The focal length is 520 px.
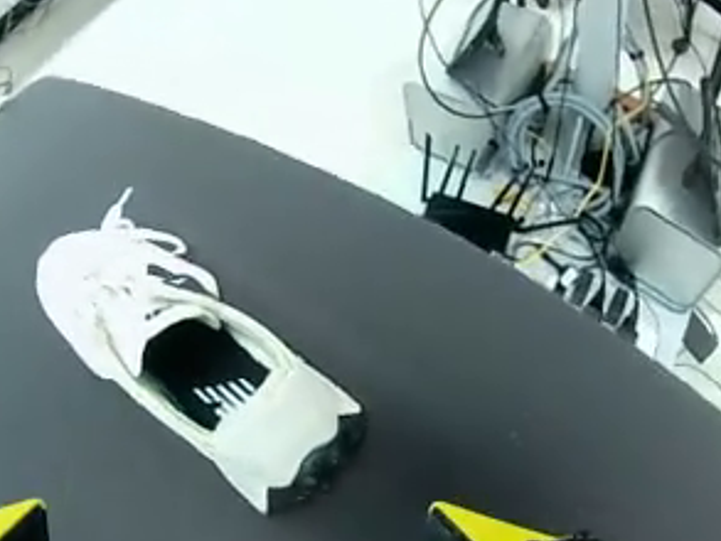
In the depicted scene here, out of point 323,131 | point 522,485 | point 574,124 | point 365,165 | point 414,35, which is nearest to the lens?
point 522,485

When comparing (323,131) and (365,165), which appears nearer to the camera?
(365,165)

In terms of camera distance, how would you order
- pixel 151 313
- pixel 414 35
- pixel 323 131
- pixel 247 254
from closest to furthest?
pixel 151 313 → pixel 247 254 → pixel 323 131 → pixel 414 35

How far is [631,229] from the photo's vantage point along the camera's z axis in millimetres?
937

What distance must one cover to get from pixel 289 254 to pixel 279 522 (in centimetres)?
19.9

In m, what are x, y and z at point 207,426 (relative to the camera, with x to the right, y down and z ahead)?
(-0.089, 0.093, 0.289)

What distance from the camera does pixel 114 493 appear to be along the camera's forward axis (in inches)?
12.39

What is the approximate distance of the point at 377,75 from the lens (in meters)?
1.591

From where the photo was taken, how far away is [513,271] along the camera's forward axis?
0.367 metres

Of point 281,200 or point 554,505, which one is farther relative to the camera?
point 281,200

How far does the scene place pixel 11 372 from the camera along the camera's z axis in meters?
0.376

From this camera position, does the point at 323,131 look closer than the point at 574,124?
No

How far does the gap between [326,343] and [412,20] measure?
1.685m

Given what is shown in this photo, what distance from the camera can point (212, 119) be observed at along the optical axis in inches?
63.65

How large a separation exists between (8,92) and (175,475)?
8.485ft

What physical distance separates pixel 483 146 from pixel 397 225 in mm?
763

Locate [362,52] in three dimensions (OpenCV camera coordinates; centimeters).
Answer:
(3.8, -74.0, 166.6)

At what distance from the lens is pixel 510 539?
9.0 centimetres

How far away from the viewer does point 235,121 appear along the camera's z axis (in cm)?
159.6

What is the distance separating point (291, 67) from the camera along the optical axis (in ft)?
5.554

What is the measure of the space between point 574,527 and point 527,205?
935 mm

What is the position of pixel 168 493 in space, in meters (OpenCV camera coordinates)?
(-0.127, 0.153, 0.313)

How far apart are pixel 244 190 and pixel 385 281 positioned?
0.498 feet
